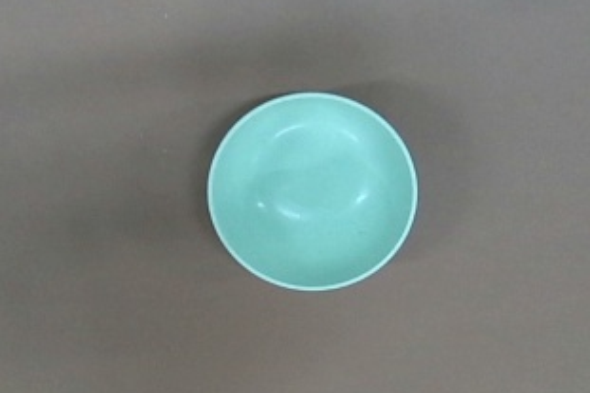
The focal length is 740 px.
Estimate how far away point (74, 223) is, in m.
0.548
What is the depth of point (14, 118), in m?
0.526
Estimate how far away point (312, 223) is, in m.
0.518
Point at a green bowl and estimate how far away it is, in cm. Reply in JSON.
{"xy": [312, 190], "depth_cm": 51.4}
